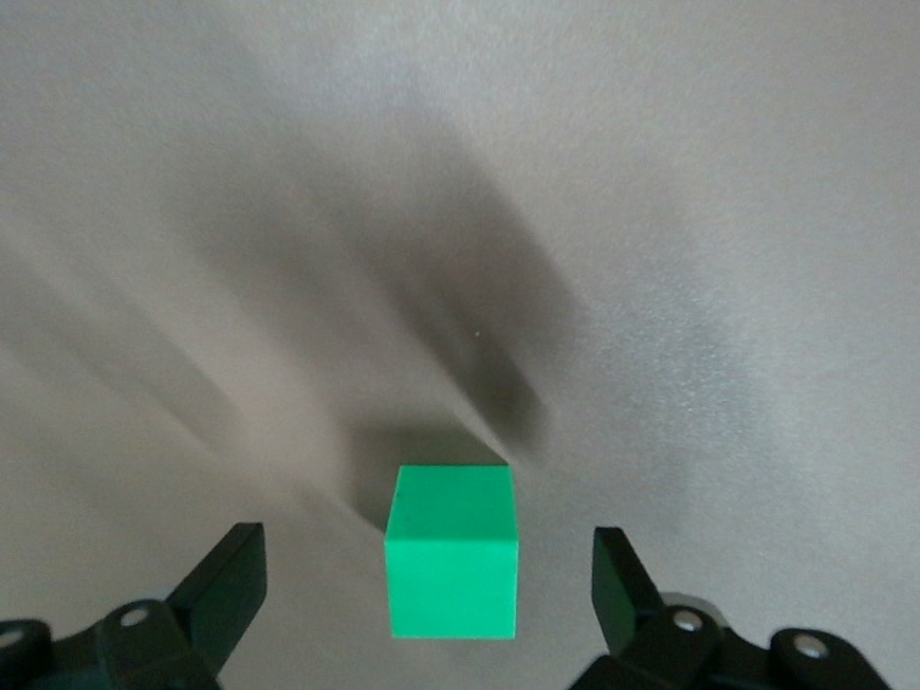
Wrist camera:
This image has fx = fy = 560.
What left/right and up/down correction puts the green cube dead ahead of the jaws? Right 0.7cm, then up 2.0cm.
